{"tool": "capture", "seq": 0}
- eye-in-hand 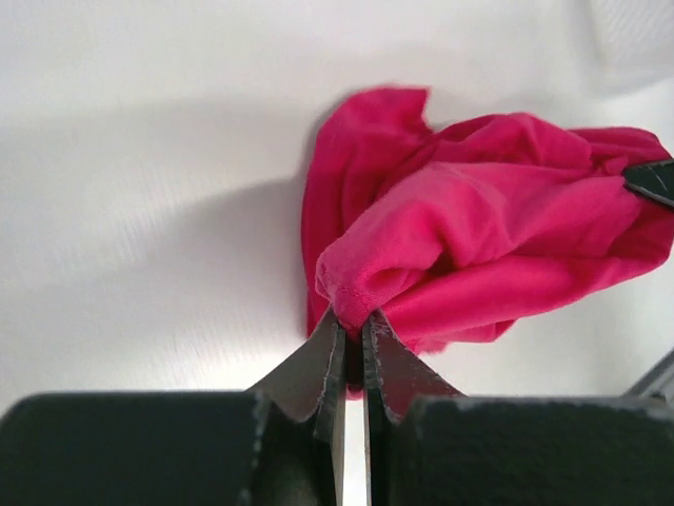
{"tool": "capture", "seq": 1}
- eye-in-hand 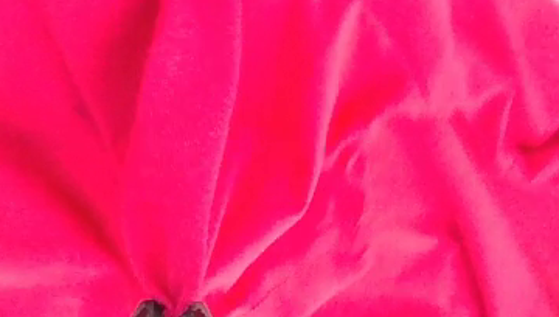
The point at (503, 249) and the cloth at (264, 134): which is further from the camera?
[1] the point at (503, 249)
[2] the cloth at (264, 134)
1
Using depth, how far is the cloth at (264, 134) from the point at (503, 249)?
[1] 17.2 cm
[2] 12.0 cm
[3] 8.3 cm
2
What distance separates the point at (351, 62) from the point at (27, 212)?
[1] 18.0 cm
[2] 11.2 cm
2
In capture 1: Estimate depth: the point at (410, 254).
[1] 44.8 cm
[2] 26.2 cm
2
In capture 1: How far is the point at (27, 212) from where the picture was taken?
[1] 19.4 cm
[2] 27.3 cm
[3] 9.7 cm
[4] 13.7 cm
1
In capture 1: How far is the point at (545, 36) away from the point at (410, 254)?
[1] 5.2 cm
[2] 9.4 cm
2
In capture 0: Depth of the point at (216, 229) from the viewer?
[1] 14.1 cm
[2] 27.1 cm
2
